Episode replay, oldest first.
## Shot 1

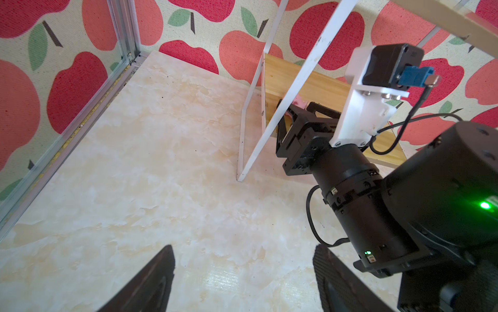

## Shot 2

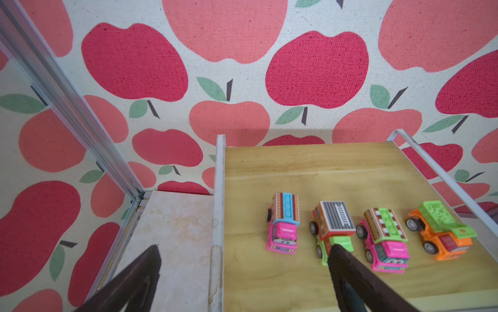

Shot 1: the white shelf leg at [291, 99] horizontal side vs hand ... right
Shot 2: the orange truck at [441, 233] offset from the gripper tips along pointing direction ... 58 millimetres
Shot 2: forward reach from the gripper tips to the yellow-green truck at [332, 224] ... 56 millimetres
